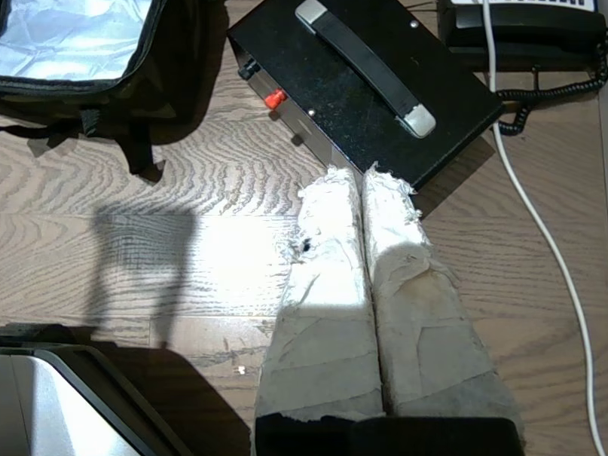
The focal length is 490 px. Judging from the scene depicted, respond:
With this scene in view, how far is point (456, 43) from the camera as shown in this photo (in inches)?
24.61

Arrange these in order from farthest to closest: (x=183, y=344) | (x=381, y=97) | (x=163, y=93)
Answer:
(x=183, y=344)
(x=163, y=93)
(x=381, y=97)

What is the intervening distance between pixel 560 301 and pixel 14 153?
772 mm

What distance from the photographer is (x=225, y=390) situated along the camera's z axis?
0.626 metres

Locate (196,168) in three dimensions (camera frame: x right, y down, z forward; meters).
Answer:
(-0.148, -0.082, 0.671)

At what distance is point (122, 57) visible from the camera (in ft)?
2.267

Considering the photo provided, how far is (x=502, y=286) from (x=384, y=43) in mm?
347

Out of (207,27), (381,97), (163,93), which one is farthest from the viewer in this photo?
(207,27)

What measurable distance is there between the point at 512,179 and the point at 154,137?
498 mm

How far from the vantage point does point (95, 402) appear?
368mm

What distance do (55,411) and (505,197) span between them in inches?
22.27

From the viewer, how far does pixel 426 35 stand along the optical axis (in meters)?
0.529

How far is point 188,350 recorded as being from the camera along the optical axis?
2.080 feet

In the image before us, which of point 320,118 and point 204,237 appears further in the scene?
point 204,237

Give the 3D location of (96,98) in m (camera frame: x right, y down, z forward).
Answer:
(-0.225, -0.140, 0.524)

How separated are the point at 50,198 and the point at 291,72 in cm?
38.6

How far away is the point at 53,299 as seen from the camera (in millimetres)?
650

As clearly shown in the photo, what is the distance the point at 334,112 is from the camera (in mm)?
520

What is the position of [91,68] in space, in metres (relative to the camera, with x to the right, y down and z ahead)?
(-0.301, -0.226, 0.686)

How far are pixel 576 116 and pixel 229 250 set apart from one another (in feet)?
1.692

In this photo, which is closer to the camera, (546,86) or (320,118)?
(320,118)

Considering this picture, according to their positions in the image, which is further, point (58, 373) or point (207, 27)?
point (207, 27)

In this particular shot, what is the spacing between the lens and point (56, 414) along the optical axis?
0.369 metres
